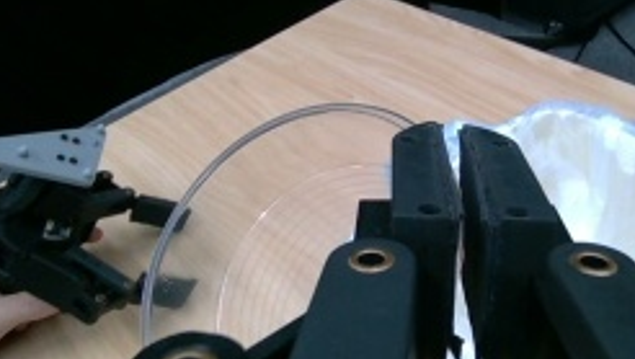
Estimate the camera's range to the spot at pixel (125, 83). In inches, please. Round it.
Approx. 46 inches
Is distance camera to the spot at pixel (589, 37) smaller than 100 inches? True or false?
True
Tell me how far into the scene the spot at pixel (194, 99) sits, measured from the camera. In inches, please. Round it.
Approx. 25 inches
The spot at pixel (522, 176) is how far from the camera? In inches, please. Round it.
Approx. 3 inches
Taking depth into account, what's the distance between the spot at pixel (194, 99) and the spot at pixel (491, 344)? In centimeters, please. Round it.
Approx. 58 centimeters
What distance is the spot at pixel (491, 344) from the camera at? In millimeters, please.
Approx. 79 millimeters
